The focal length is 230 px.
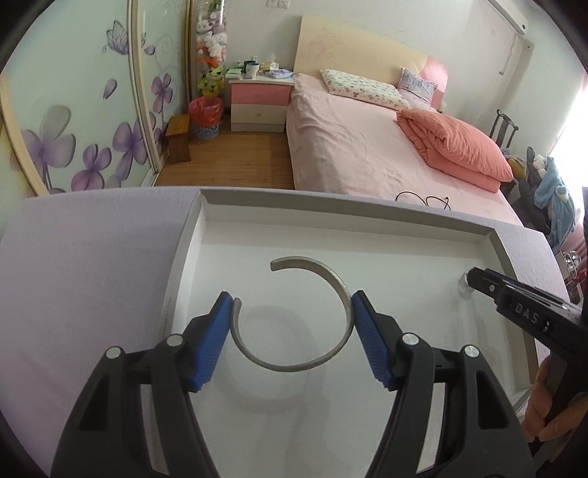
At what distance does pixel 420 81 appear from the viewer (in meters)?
1.388

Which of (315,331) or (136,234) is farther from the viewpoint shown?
(136,234)

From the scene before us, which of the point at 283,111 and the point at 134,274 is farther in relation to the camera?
the point at 283,111

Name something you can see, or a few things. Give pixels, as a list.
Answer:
- open cuff bangle (331, 273)
- white tray (488, 235)

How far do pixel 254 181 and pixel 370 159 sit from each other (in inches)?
28.20

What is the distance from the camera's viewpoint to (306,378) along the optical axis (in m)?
0.121

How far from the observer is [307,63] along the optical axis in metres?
1.411

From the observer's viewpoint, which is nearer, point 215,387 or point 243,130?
point 215,387

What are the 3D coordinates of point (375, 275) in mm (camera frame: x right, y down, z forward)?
(66, 29, 171)

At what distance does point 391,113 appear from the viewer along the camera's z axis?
1.299 meters

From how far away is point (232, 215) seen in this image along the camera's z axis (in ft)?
0.559

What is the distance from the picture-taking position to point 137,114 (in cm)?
86.4

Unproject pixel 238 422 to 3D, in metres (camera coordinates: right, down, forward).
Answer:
(-0.032, 0.108, 0.098)

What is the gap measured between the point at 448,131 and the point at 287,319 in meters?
1.195

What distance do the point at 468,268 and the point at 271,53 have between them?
196.3 centimetres

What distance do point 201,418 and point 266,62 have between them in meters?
1.969

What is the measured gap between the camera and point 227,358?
4.76 inches

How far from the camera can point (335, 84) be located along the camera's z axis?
1.262 m
